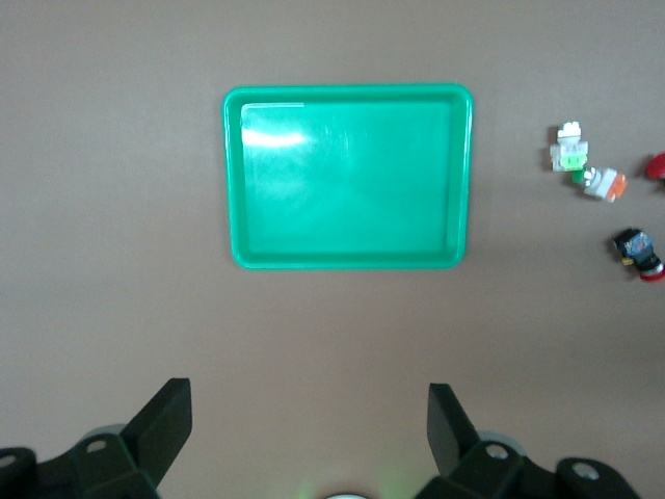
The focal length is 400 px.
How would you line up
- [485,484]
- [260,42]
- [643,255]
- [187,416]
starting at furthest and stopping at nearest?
[643,255], [260,42], [187,416], [485,484]

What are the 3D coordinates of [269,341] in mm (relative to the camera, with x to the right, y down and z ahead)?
(-106, 140, 643)

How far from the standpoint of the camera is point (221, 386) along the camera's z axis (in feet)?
2.173

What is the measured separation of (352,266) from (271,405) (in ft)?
0.927

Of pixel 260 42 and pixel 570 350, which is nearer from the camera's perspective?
pixel 260 42

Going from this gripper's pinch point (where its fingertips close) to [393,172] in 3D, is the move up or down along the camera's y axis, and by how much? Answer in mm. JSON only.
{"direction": "up", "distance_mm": 180}

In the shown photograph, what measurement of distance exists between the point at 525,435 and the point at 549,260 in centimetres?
30.8

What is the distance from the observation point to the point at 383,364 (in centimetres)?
65.2

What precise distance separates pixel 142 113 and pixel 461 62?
44.8cm

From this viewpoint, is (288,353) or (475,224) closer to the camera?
(475,224)

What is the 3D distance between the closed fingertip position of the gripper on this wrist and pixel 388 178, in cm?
45.9

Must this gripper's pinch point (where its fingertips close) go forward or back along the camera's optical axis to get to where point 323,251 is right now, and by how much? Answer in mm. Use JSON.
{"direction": "forward", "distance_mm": 443}

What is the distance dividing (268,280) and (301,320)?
8.3 centimetres

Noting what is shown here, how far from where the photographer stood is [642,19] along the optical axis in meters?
0.532

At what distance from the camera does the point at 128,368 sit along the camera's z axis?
656 mm

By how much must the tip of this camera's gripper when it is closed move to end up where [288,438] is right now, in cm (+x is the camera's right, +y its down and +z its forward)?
(-7.1, 25.3, 52.1)

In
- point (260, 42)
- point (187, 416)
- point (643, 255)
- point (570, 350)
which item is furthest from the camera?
point (570, 350)

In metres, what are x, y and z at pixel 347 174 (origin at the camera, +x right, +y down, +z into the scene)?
(0.017, -0.115, 0.580)

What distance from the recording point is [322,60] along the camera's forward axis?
545 millimetres

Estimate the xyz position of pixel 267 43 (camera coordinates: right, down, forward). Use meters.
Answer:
(-0.092, -0.284, 0.540)

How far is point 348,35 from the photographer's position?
537 millimetres

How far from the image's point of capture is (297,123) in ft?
1.849

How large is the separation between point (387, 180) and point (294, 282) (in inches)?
8.12

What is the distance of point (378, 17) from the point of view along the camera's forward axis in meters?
0.532

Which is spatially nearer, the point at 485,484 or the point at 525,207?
the point at 485,484

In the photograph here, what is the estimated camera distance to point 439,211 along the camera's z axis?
1.941ft

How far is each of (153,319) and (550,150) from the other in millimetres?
651
